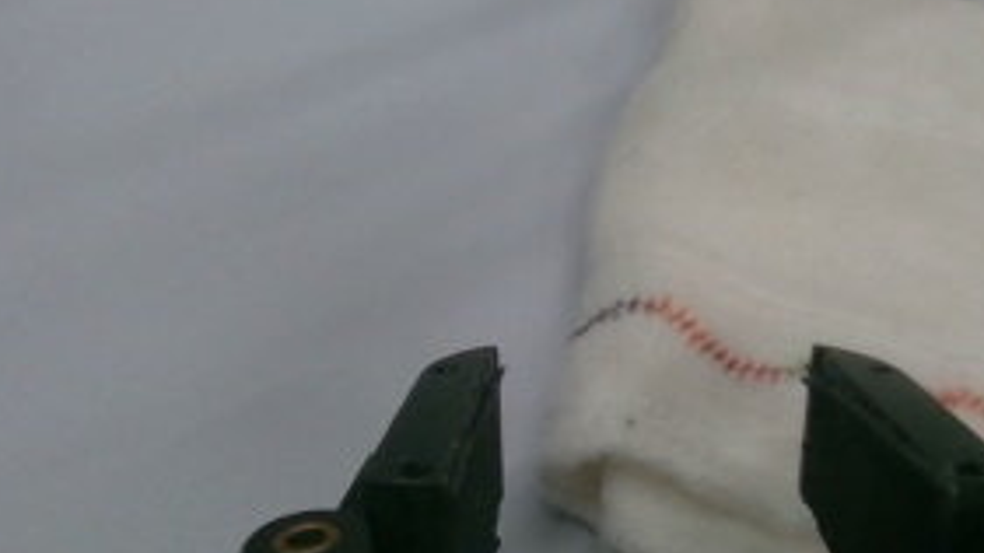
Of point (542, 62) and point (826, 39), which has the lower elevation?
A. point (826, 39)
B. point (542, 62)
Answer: B
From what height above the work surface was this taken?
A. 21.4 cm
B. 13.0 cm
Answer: B
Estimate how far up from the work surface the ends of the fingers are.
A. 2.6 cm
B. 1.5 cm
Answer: A
